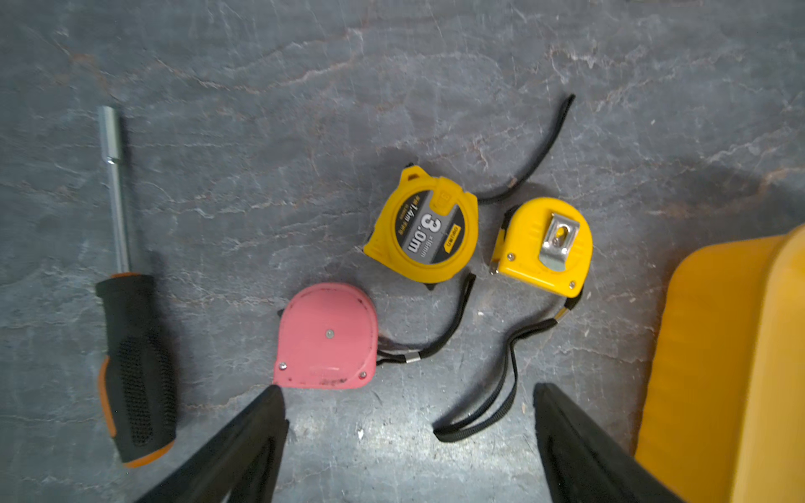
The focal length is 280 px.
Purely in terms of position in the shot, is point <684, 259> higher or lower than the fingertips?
Point <684, 259> is higher in the shot.
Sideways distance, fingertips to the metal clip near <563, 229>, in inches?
My estimate is 3.8 inches right.
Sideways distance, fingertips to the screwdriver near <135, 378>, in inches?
My estimate is 5.6 inches left.
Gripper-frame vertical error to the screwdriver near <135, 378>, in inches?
It's 1.5 inches down in the gripper's frame.
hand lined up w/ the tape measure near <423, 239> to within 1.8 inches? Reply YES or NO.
YES.
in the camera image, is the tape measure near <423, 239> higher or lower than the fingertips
The tape measure near <423, 239> is higher in the camera image.
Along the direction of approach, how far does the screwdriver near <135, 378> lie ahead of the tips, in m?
Something like 0.040 metres.
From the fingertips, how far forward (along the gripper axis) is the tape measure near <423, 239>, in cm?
About 8.2 centimetres.
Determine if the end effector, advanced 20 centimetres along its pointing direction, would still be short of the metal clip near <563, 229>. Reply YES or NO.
NO.
